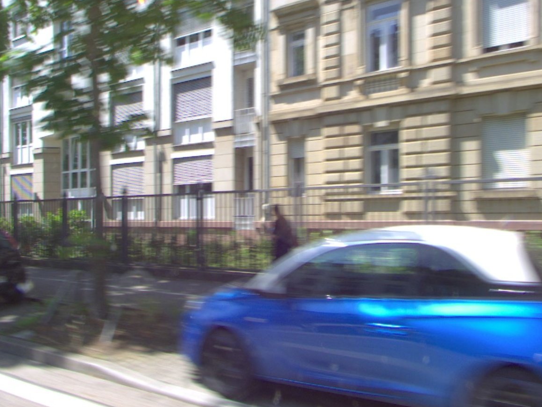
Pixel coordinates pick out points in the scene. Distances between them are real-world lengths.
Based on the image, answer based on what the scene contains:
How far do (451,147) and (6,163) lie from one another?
23319mm

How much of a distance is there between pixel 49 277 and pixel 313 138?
9124 millimetres

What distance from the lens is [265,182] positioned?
54.2ft

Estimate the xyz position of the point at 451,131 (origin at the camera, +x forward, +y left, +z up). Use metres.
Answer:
(13.26, -5.10, 1.96)

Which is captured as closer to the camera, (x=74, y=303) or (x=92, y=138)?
(x=92, y=138)

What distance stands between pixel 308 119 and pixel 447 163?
481 cm

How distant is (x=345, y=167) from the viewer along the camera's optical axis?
14787mm

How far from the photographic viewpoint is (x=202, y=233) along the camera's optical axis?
10.5 meters

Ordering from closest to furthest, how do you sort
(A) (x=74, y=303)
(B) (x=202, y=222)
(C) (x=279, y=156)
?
1. (A) (x=74, y=303)
2. (B) (x=202, y=222)
3. (C) (x=279, y=156)

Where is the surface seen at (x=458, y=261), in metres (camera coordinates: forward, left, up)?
(3.49, -1.41, -0.42)

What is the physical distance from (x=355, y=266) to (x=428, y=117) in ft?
36.1

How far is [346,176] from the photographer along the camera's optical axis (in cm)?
1477

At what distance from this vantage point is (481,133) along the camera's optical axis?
42.8 ft

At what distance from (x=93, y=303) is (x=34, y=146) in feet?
65.7

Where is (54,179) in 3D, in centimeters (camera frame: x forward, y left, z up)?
(2343, 1121, 118)

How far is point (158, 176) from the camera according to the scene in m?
19.1

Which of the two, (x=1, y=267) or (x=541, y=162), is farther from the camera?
(x=541, y=162)

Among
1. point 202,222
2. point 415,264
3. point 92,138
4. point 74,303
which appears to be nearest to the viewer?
point 415,264

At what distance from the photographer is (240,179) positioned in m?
17.6

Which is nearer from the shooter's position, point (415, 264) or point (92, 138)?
point (415, 264)

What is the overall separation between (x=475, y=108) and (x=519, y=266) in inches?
436

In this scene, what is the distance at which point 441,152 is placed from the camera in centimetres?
1334

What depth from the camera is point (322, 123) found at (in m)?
15.4
